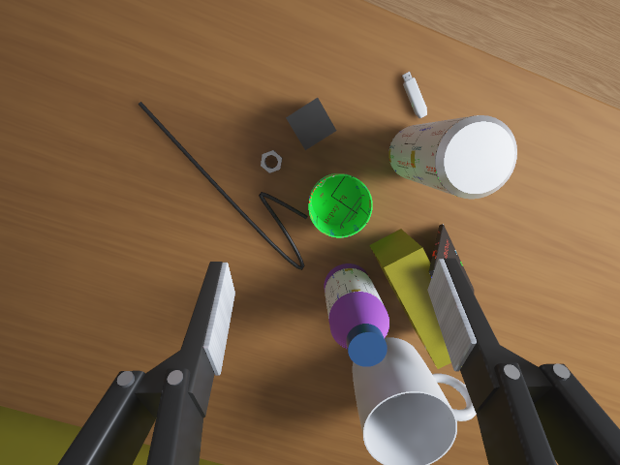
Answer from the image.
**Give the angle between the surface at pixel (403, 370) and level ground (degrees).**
89°

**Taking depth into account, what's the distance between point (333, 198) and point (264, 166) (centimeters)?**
7.6 centimetres

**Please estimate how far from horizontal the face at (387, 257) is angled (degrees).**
90°

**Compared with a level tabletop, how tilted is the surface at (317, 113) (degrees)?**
0°

